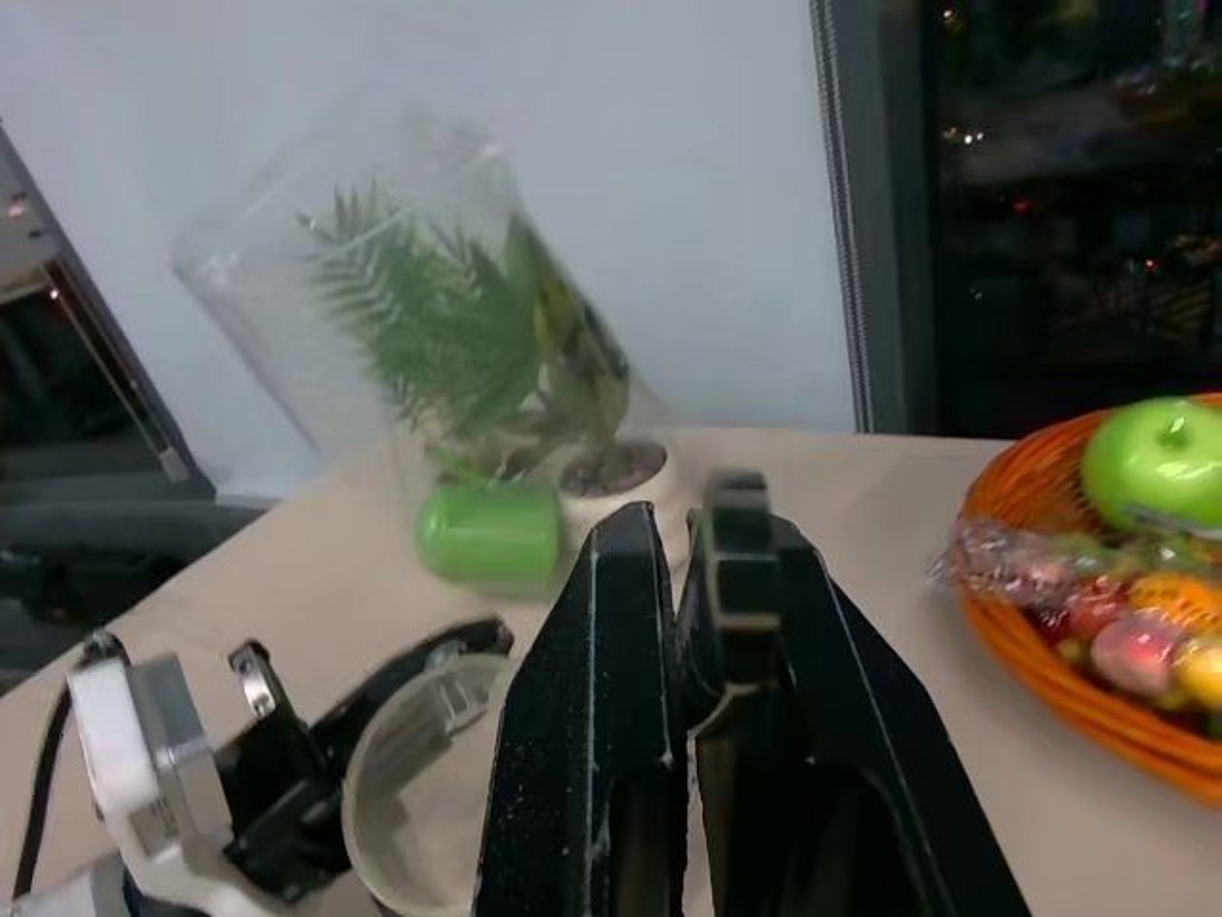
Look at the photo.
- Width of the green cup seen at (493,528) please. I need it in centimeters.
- 9.2 centimeters
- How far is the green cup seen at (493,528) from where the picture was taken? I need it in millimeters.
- 473 millimeters
